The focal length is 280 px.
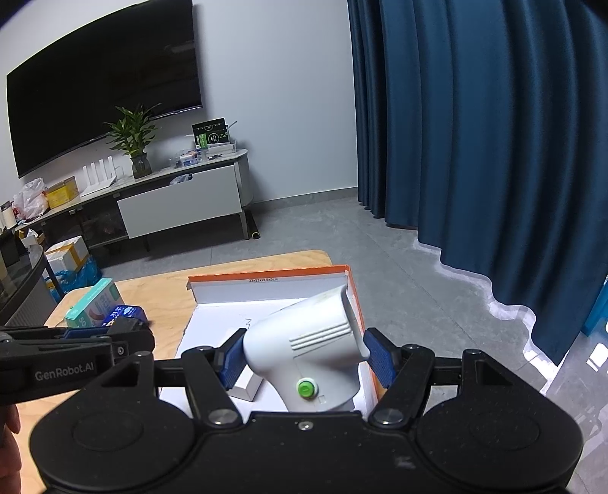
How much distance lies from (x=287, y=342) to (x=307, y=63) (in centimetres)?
171.6

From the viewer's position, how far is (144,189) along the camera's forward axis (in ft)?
3.875

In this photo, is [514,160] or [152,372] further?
[514,160]

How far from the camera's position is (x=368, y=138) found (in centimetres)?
142.5

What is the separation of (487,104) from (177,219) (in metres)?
1.371

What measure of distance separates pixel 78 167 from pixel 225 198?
107.9 cm

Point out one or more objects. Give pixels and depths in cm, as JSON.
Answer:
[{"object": "green button", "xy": [306, 389], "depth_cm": 11.1}, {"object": "TV cabinet", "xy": [178, 201], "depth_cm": 120.0}, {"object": "small white box", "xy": [246, 384], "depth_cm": 24.8}]

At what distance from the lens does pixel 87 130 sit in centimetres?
113.7

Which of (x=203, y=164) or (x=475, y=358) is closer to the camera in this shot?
(x=475, y=358)

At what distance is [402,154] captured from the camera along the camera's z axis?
1.222 meters

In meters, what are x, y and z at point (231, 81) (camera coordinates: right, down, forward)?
(-0.432, -1.059, 1.309)

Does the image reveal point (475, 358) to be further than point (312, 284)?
No

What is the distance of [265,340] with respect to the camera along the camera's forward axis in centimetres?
11.6

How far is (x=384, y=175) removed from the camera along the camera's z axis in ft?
4.704

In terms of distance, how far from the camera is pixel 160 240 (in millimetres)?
1568

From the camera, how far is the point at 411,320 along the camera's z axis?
2.877 ft

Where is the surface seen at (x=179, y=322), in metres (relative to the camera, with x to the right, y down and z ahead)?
(-0.183, 0.078, 0.372)

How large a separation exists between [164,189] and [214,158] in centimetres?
29.5
